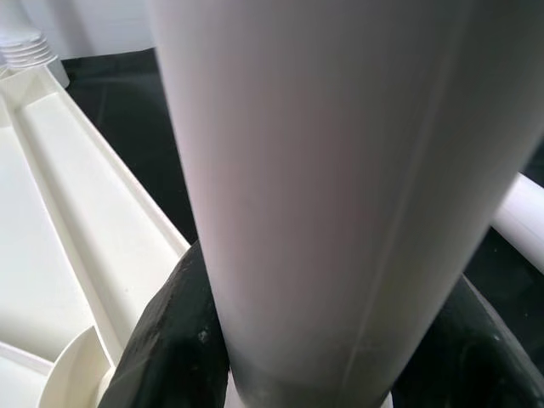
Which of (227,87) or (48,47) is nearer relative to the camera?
(227,87)

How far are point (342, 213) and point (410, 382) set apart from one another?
36 millimetres

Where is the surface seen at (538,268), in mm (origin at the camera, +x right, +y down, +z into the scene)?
(139, 36, 178)

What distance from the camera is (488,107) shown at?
0.136 ft

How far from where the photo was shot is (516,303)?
0.607 ft

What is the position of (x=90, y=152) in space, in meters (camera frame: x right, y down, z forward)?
(-0.178, -0.046, 0.336)

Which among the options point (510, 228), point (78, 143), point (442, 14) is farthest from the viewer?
point (78, 143)

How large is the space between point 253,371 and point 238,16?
0.187 feet

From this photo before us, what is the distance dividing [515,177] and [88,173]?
0.327 m

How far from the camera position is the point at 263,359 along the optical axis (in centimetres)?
5.8

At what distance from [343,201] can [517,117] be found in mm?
24

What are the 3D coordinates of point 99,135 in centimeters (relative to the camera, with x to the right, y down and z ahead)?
(-17.2, -6.4, 34.1)

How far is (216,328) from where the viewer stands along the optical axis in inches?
2.39

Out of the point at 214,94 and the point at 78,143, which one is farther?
the point at 78,143

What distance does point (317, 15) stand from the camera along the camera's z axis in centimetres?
3.9

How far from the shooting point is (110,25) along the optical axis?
1.611 ft

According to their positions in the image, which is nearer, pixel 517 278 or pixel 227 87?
pixel 227 87

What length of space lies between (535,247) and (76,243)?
0.279m

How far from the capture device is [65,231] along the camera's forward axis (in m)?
0.250

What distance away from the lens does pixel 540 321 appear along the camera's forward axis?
0.176m

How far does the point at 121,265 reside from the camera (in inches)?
8.71

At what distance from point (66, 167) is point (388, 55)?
0.347 meters

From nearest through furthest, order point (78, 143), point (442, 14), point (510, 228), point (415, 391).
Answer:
point (442, 14), point (415, 391), point (510, 228), point (78, 143)
